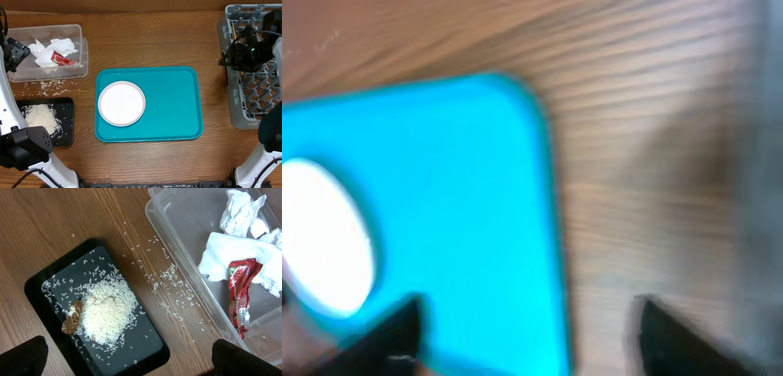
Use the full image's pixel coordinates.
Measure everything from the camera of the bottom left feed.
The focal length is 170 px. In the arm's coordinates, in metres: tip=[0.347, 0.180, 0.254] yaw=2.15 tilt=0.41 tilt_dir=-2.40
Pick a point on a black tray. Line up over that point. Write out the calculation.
Black tray: pixel (138, 343)
Spot straight below the gripper: (139, 294)
Offset right in the image ≈ 0.001 m
Offset up in the image ≈ -0.101 m
Image right, in the arm's axes = (cos(yaw), sin(yaw)) = (cos(2.15), sin(2.15)) = (-0.547, 0.837)
Image up, in the arm's axes = (-sin(yaw), cos(yaw)) = (-0.837, -0.547)
Move = offset right · image right + offset up · image up = 0.001 · (-0.547, 0.837) + (-0.101) · (-0.837, -0.547) = (0.084, 0.056) m
New position = tip + move = (0.347, 0.180) + (0.084, 0.056) = (0.431, 0.236) m
Distance to move = √(0.084² + 0.056²) = 0.101 m
Lined up already (within 0.02 m)? 0.101 ≥ 0.02, so no
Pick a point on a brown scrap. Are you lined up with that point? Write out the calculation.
Brown scrap: pixel (72, 317)
Spot straight below the gripper: (139, 294)
Offset right in the image ≈ -0.133 m
Offset up in the image ≈ -0.048 m
Image right, in the arm's axes = (cos(yaw), sin(yaw)) = (cos(2.15), sin(2.15)) = (-0.547, 0.837)
Image up, in the arm's axes = (-sin(yaw), cos(yaw)) = (-0.837, -0.547)
Move = offset right · image right + offset up · image up = -0.133 · (-0.547, 0.837) + (-0.048) · (-0.837, -0.547) = (0.113, -0.085) m
New position = tip + move = (0.347, 0.180) + (0.113, -0.085) = (0.460, 0.095) m
Distance to move = √(0.113² + (-0.085)²) = 0.141 m
Lined up (within 0.02 m)? 0.141 ≥ 0.02, so no
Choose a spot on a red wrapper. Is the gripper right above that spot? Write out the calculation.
Red wrapper: pixel (239, 289)
Spot straight below the gripper: (139, 294)
Offset right in the image ≈ 0.175 m
Offset up in the image ≈ 0.017 m
Image right, in the arm's axes = (cos(yaw), sin(yaw)) = (cos(2.15), sin(2.15)) = (-0.547, 0.837)
Image up, in the arm's axes = (-sin(yaw), cos(yaw)) = (-0.837, -0.547)
Move = offset right · image right + offset up · image up = 0.175 · (-0.547, 0.837) + 0.017 · (-0.837, -0.547) = (-0.110, 0.137) m
New position = tip + move = (0.347, 0.180) + (-0.110, 0.137) = (0.237, 0.317) m
Distance to move = √((-0.110)² + 0.137²) = 0.176 m
Lined up (within 0.02 m)? 0.176 ≥ 0.02, so no
